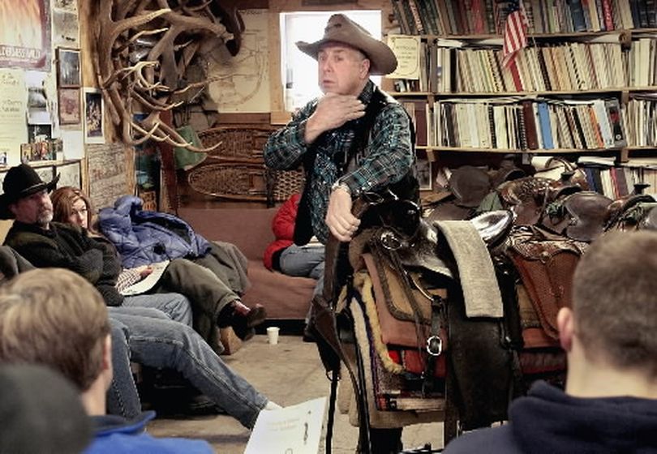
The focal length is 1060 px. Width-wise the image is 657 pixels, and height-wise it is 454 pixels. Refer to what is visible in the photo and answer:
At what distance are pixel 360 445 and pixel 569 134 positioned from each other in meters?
4.24

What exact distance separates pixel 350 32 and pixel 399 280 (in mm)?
879

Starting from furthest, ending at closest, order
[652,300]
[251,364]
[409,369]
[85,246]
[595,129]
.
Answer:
[595,129]
[251,364]
[85,246]
[409,369]
[652,300]

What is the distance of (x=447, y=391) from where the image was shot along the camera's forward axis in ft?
8.79

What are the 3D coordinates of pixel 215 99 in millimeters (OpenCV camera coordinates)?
(-799, -902, 7508)

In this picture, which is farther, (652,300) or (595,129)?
(595,129)

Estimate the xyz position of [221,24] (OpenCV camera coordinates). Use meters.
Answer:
(-0.72, -1.37, 7.22)

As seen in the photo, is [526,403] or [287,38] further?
[287,38]

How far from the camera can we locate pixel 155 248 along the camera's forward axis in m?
5.54

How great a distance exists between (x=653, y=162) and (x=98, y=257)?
379cm

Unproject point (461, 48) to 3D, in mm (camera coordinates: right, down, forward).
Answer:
(859, -1152, 6848)

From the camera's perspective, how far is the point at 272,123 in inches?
293

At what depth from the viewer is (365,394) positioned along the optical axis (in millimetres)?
2760

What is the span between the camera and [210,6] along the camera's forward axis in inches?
288

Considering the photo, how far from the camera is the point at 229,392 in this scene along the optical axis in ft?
13.8

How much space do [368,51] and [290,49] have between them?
429 centimetres

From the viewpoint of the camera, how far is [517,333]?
2719 millimetres

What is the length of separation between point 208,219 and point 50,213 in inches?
100

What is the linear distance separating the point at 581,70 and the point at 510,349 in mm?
4410

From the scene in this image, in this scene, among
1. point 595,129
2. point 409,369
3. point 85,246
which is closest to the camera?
point 409,369

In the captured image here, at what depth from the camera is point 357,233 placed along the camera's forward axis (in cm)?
292

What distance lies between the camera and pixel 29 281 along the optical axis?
59.6 inches
